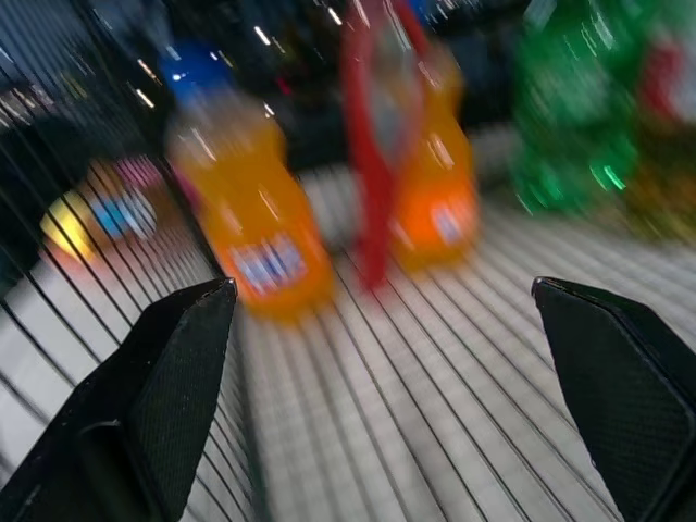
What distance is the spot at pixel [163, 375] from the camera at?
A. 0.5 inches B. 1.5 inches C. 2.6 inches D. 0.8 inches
C
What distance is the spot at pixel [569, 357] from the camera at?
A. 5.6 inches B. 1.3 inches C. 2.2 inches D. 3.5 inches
D
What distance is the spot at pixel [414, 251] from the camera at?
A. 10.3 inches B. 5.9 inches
A
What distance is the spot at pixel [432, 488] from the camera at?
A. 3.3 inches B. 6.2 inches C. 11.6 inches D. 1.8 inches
B
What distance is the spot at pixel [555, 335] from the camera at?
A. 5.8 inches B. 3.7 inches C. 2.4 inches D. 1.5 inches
B
